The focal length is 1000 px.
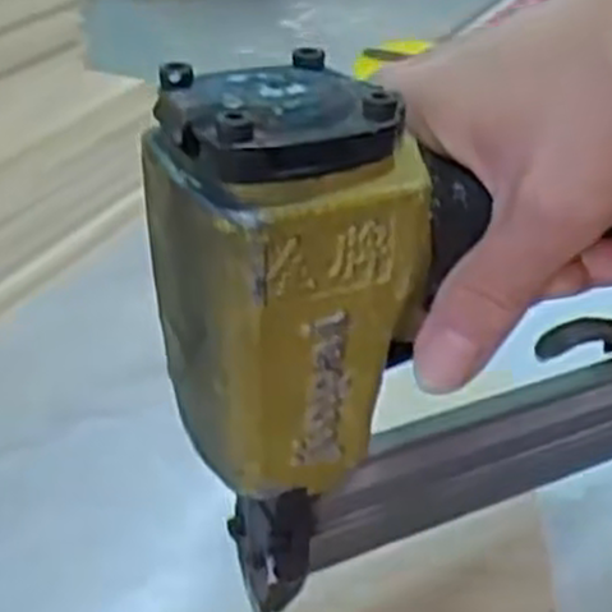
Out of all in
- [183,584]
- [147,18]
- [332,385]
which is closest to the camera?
[332,385]

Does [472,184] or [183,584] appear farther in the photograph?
[183,584]

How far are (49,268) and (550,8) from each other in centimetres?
41.6

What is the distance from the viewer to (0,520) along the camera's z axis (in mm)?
463

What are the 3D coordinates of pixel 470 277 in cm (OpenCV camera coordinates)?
(4.3, -0.7, 25.8)

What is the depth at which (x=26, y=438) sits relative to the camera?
50.9cm

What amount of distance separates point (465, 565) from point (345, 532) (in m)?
0.06

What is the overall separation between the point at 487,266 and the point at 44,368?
355 millimetres

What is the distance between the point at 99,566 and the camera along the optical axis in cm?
43.5

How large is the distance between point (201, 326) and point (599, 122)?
11.0 centimetres

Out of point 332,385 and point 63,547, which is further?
point 63,547

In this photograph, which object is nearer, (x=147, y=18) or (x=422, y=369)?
(x=422, y=369)

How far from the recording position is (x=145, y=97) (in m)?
0.66

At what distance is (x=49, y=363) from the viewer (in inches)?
21.87

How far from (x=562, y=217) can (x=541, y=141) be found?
0.02 meters

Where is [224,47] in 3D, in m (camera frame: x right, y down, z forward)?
(-0.082, -0.259, 0.990)

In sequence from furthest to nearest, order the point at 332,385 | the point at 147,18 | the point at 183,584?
1. the point at 147,18
2. the point at 183,584
3. the point at 332,385

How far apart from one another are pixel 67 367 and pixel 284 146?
1.194 feet

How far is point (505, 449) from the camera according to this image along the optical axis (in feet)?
1.08

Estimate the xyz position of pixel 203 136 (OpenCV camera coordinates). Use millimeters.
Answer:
(-22, -37, 217)

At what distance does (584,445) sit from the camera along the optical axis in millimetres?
349

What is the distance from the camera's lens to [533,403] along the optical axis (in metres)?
0.33

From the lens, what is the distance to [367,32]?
3.518ft
